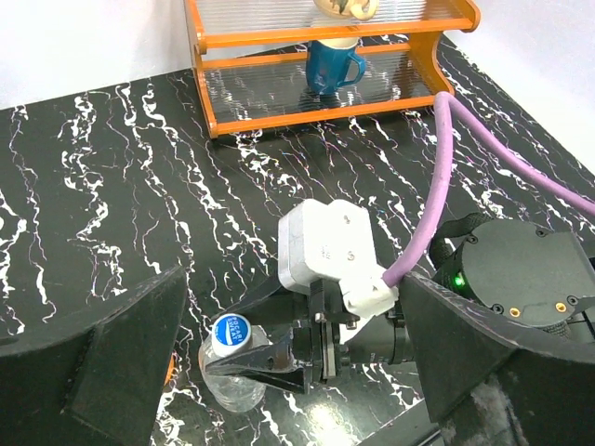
How far is the spot at pixel 306,15 from me, looking through this camera (inches)? Answer in JSON.
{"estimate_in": 24.2}
How far is the spot at pixel 466,358 from me, looking through this camera (inches)? Answer in JSON.
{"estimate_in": 3.6}
How far is the spot at pixel 337,335 from me, looking through this camera (inches)? Answer in JSON.
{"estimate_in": 8.2}
How far is the spot at pixel 265,225 from me, looking through this camera (inches)? Answer in JSON.
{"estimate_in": 22.2}
How far is the spot at pixel 312,411 from me, looking through this camera (inches)? Answer in JSON.
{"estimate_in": 17.5}
How far is the spot at pixel 44,121 from me, looking through this camera (inches)? Answer in JSON.
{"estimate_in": 23.8}
